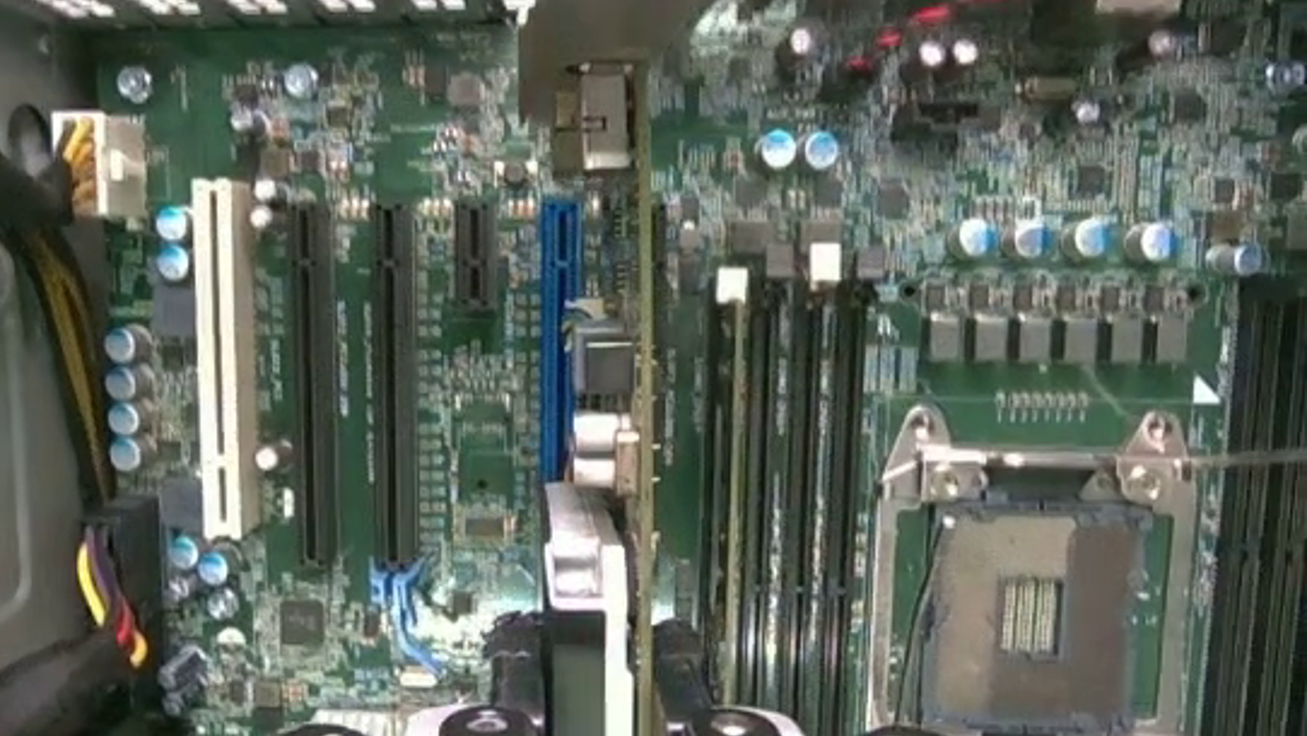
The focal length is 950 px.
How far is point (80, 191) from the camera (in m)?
0.206
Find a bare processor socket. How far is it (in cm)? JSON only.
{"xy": [1030, 597], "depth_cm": 23.1}
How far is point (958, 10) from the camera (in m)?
0.211
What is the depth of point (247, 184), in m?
0.229
